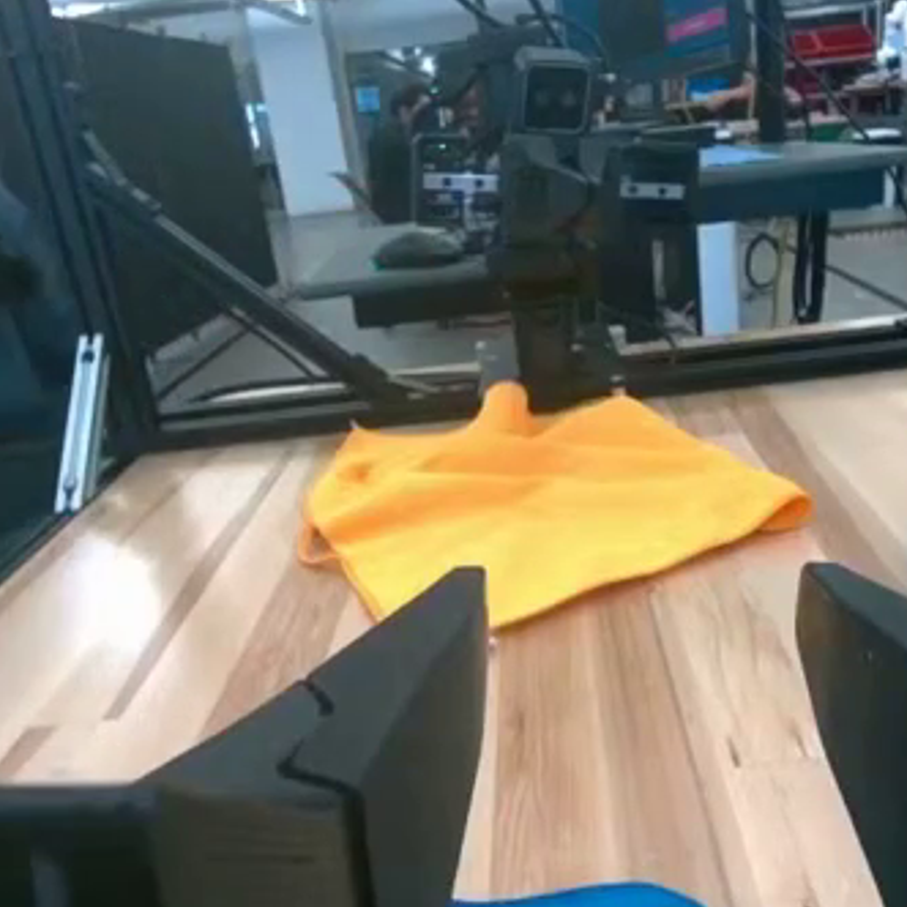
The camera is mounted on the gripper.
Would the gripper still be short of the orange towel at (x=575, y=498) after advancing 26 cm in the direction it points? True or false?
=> true
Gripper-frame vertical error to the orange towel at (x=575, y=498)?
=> 16.6 cm down
